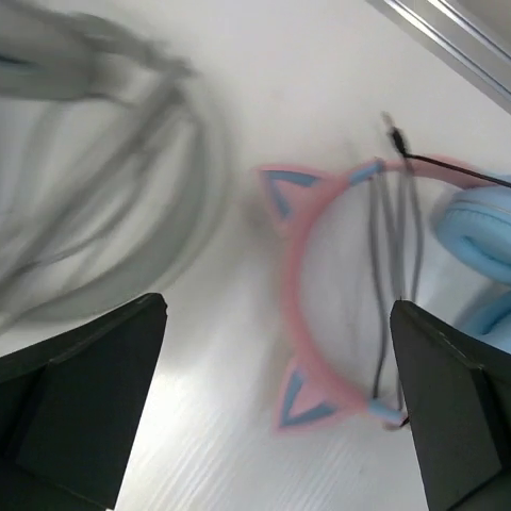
Compared with the fingertips, the headphones near (507, 228) sits off to the side by 13 cm right.
For the fingertips to be even with the headphones near (507, 228), the arm must advance 9 cm.
